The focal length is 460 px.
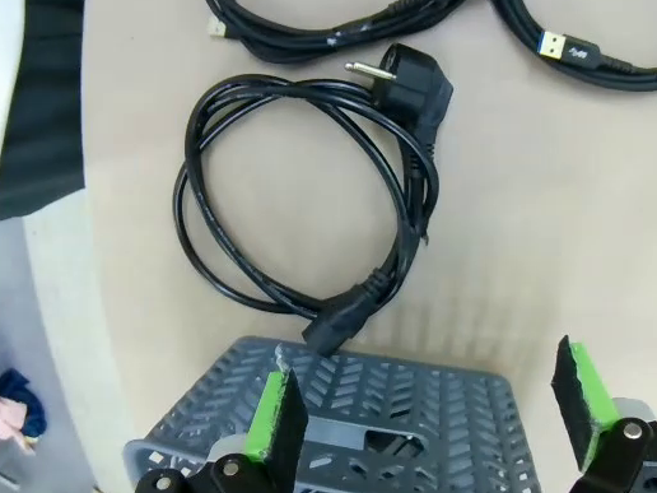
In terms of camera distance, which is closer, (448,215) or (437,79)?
(437,79)

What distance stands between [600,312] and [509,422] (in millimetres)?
91

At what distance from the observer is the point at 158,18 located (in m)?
0.256

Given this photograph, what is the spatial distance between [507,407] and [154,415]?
0.288m

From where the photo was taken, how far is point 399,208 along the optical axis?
0.807 ft

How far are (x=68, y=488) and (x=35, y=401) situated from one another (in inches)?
26.67

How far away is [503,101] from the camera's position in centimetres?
23.0

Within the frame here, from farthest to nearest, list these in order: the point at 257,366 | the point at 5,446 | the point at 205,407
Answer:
the point at 5,446, the point at 257,366, the point at 205,407

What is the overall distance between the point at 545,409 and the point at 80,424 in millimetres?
2177

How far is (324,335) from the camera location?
260mm

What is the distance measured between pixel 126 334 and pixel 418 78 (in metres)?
0.286

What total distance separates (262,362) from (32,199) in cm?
28.0

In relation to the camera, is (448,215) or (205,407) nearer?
(205,407)

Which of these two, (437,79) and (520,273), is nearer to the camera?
(437,79)

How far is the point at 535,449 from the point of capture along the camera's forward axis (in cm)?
29.5

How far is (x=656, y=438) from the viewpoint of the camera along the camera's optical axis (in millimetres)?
83

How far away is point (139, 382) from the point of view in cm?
35.7

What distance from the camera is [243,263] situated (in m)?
0.289

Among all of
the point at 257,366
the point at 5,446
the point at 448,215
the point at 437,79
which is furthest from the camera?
the point at 5,446

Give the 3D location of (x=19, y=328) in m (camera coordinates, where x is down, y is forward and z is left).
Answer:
(0.349, 1.739, 1.399)

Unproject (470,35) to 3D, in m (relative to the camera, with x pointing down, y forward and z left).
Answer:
(-0.114, 0.223, -0.074)

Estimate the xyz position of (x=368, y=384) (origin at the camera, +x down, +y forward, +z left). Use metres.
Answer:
(0.082, 0.268, -0.023)

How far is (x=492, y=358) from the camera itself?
28.0cm
